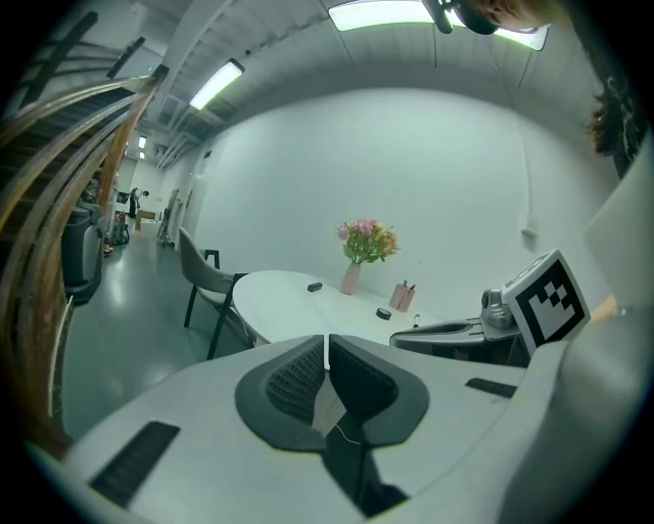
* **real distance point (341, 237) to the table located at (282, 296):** 11.4 inches
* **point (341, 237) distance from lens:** 21.9 inches
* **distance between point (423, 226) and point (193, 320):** 72.2 inches
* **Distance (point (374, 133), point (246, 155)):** 53.5 inches
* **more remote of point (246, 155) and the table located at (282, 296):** Point (246, 155)
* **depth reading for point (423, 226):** 27.4 inches
